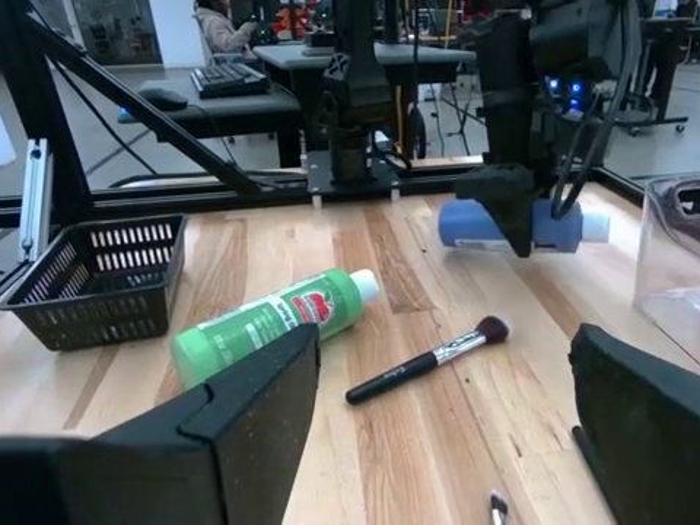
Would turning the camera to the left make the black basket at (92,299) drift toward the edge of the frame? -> No.
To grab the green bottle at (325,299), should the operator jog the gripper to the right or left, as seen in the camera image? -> Left.
